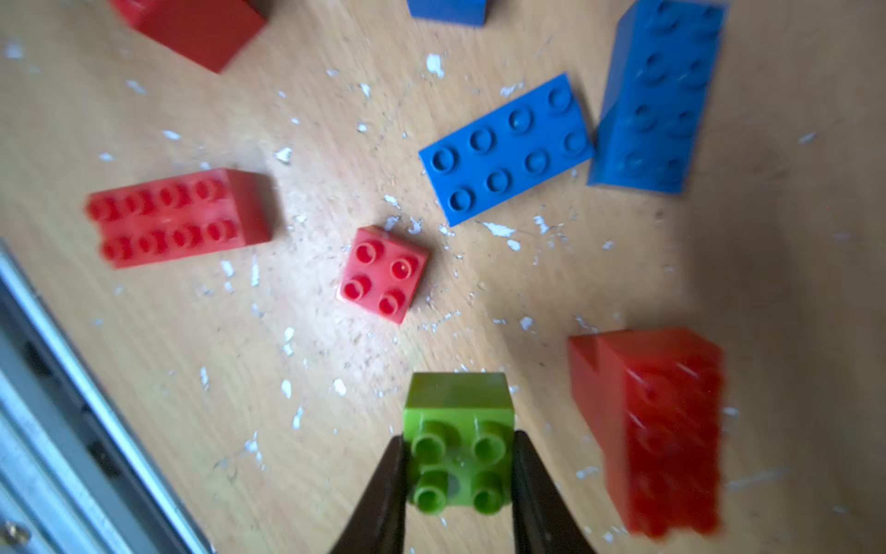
Query: how long the blue oblong plastic brick located at (521, 145) in real life
Result: 6.2 cm.
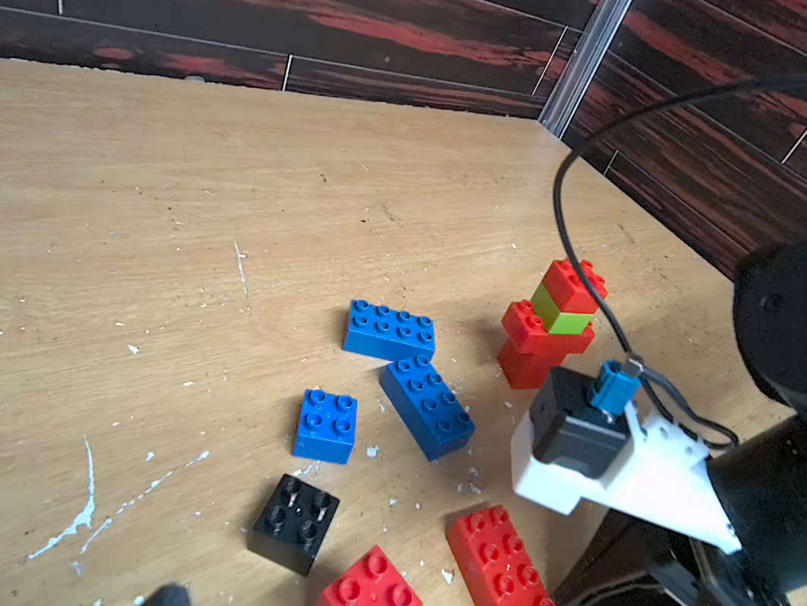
Query: how long the small blue brick located at (431, 411) in real life
Result: 6.3 cm.
